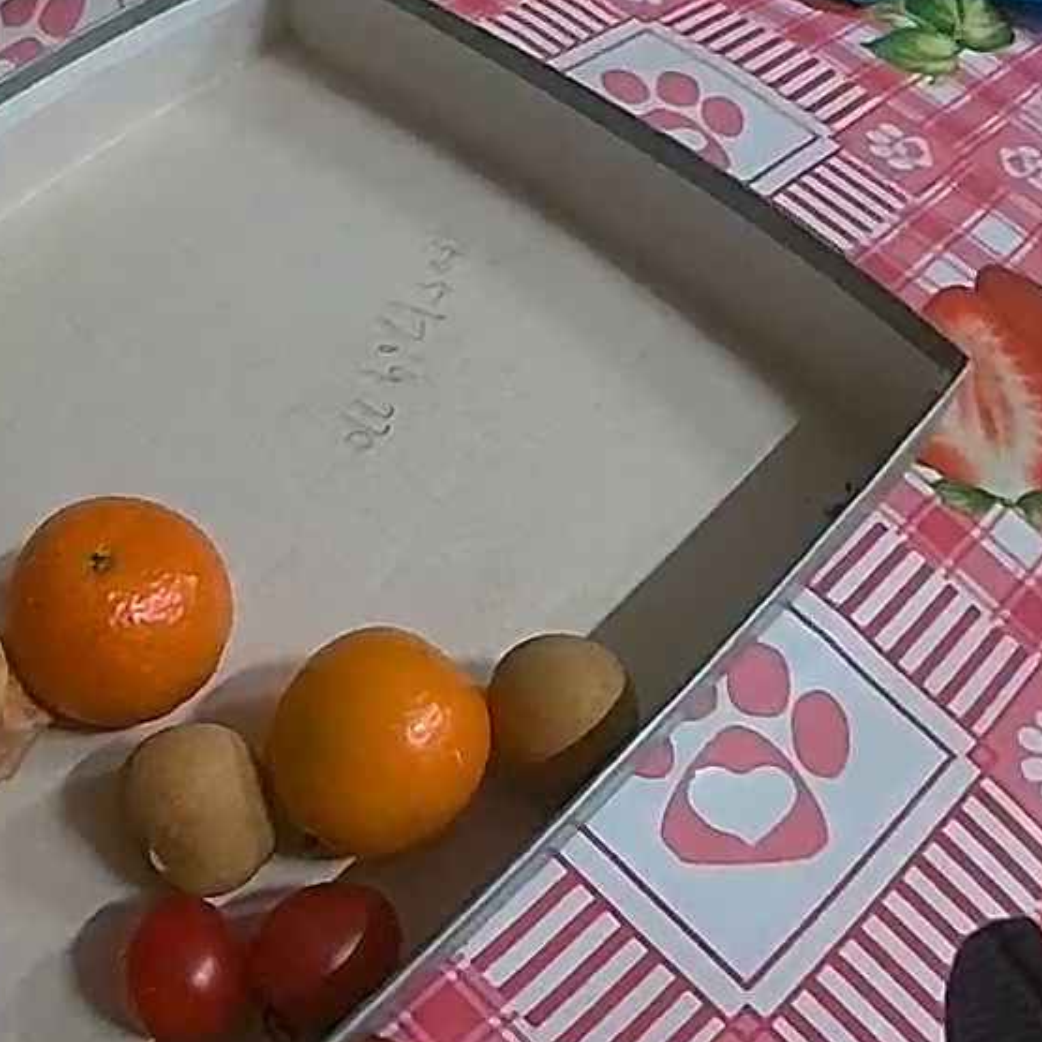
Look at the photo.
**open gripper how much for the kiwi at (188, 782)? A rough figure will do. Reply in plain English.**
A gripper closing on the kiwi at (188, 782) needs an opening of about 0.02 metres.

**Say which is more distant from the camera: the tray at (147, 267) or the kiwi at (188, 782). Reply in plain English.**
Of the two, the tray at (147, 267) and the kiwi at (188, 782), the farther is the tray.

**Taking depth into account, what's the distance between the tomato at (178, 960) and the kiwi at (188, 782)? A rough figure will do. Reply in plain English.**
In the real scene, the tomato at (178, 960) and the kiwi at (188, 782) are separated by 0.03 metres, point to point.

